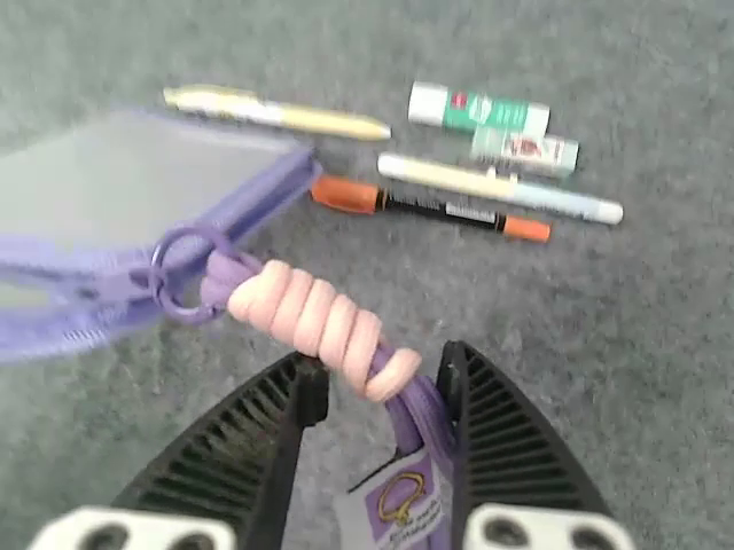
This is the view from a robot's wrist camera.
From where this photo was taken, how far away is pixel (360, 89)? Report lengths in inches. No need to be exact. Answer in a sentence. The range from the camera to pixel (360, 89) is 13in.
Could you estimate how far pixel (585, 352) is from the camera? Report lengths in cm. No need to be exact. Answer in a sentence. In this image, the depth of pixel (585, 352) is roughly 27cm.
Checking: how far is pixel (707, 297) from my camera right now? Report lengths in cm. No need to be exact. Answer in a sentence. Seen from the camera, pixel (707, 297) lies at a depth of 27cm.
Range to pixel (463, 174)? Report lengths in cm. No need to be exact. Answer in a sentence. Relative to the camera, pixel (463, 174) sits at a depth of 30cm.
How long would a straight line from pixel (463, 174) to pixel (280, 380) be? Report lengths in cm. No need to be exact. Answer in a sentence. Pixel (280, 380) lies at a distance from pixel (463, 174) of about 21cm.
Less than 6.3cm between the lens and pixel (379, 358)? No
